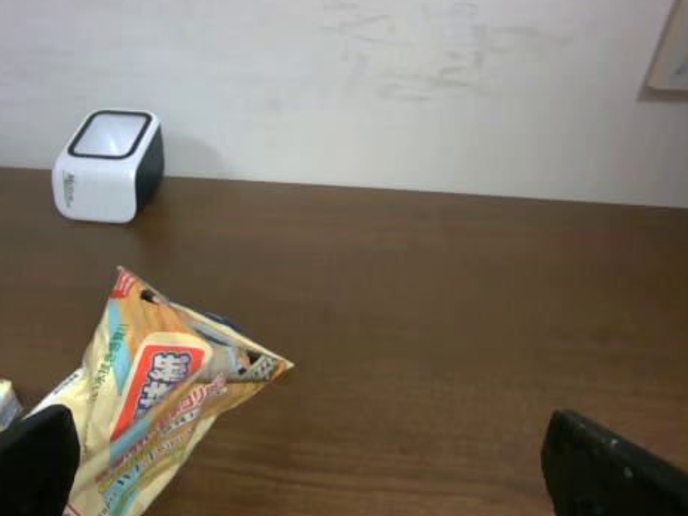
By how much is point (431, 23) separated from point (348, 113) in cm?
13.1

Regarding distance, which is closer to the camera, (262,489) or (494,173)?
(262,489)

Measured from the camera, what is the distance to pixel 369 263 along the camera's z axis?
46.3cm

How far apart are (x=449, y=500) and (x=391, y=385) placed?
0.277ft

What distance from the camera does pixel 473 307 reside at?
41.6cm

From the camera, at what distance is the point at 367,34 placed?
53.2 centimetres

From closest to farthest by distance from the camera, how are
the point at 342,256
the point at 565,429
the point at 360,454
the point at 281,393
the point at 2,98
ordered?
the point at 565,429, the point at 360,454, the point at 281,393, the point at 342,256, the point at 2,98

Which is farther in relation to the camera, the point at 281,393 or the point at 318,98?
the point at 318,98

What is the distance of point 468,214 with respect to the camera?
1.887 ft

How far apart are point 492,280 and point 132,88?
0.462 m

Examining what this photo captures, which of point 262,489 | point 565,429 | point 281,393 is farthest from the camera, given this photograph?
point 281,393

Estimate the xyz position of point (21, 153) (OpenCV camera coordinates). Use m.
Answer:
(-0.425, -0.138, 0.602)

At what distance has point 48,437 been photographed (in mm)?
81

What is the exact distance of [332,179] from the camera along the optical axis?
24.36 inches

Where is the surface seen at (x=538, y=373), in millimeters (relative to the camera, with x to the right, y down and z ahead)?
(138, 82, 353)

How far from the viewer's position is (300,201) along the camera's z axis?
57.1cm

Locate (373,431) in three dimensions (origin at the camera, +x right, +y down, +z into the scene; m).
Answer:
(0.018, 0.106, 0.296)

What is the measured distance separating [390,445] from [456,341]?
0.117m

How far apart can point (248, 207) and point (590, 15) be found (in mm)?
419

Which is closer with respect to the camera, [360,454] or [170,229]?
[360,454]

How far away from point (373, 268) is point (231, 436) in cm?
22.2

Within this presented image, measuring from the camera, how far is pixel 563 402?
0.332m

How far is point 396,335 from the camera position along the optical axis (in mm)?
376
